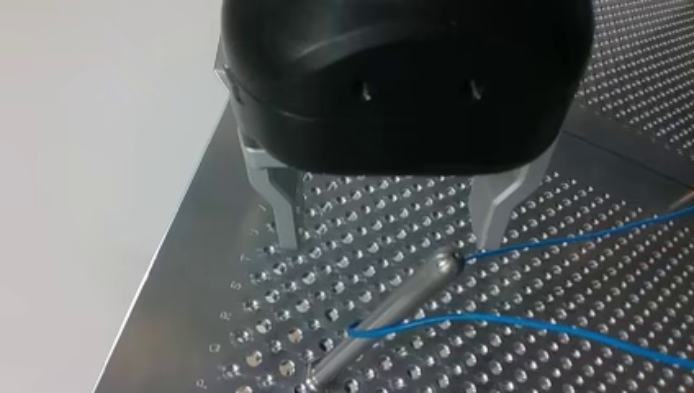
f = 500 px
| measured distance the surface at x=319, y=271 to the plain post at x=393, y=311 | 13.8 cm. |
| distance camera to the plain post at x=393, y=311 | 19.9 cm. |
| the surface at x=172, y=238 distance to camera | 30.6 cm. |
